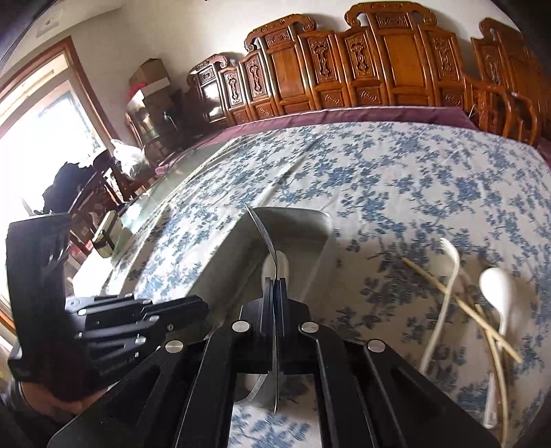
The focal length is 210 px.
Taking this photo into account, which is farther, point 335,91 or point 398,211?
point 335,91

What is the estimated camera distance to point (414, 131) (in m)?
0.39

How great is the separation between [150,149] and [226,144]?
116.2 centimetres

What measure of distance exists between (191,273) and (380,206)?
0.991 feet

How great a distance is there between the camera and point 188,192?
0.55m

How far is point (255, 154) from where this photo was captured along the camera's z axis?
1.838ft

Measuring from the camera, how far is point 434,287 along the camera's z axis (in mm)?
170

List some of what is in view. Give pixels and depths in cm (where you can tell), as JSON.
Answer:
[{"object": "tray", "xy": [310, 221], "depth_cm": 24.2}, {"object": "metal spoon", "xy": [263, 227]}, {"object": "shiny metal container", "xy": [305, 244], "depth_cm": 26.8}]

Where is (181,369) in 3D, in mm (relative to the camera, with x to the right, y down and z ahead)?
(-32, 47, 57)

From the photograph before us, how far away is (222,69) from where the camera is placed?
1238 mm

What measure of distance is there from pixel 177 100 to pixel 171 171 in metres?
1.37

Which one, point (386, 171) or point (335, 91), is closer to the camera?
point (386, 171)

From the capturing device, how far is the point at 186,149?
58.29 inches

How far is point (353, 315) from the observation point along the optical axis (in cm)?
18.9

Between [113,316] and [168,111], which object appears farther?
[168,111]

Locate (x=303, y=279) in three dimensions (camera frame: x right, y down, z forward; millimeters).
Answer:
(33, 54, 238)

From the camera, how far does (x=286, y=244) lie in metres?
0.28

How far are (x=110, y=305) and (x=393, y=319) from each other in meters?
0.25
